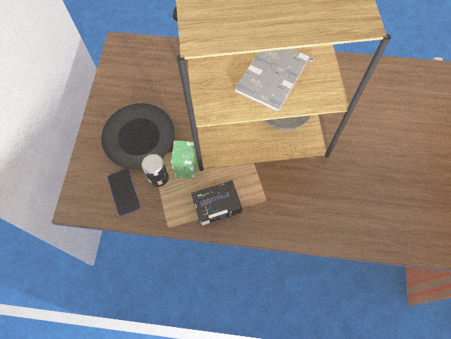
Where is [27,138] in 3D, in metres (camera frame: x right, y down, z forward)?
(-0.656, -0.102, 1.351)

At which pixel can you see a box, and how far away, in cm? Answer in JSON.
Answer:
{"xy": [216, 203], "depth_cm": 125.4}

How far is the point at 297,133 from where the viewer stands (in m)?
1.395

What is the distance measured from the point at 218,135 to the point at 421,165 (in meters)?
0.683

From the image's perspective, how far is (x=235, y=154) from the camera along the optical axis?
1369 millimetres

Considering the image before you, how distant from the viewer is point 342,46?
101.77 inches

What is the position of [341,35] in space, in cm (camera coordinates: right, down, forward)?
(23.8, -27.4, 83.6)

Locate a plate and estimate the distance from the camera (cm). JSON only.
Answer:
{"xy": [137, 134], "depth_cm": 140.6}

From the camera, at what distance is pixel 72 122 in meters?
1.664

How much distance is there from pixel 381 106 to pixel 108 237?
4.844 ft

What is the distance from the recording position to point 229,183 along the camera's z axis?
4.192ft

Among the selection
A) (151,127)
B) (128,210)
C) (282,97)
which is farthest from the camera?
(151,127)

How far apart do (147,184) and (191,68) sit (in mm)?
415

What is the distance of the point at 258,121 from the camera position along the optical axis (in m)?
1.415

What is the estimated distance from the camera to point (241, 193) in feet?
4.337

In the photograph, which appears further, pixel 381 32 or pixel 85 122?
pixel 85 122

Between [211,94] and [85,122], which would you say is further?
[85,122]

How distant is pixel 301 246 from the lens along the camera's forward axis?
1.253m

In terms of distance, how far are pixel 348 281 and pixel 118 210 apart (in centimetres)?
127.5
